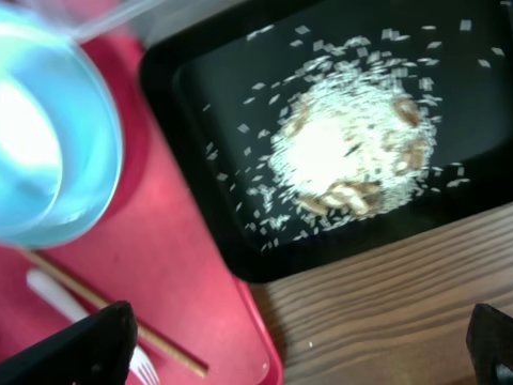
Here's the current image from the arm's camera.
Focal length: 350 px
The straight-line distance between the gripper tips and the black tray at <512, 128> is 0.248 metres.
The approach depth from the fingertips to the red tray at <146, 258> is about 0.185 metres.
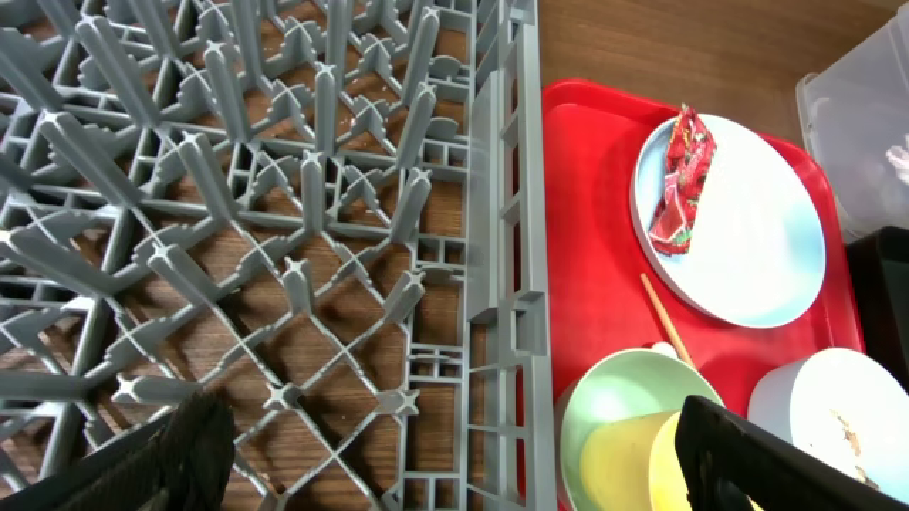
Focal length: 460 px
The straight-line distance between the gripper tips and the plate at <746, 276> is 0.366 metres.
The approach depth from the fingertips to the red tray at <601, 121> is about 0.327 metres.
